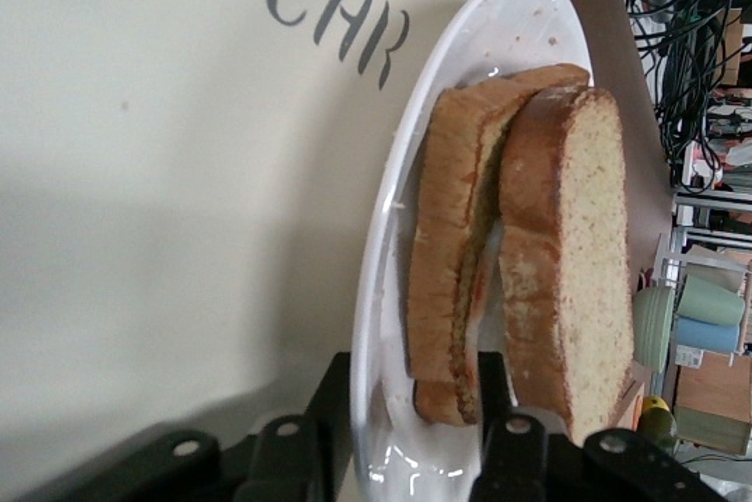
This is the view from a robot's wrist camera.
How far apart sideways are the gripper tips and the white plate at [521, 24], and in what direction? Something like 3.7 centimeters to the right.
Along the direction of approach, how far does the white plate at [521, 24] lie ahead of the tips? That'd be 5.5 centimeters.
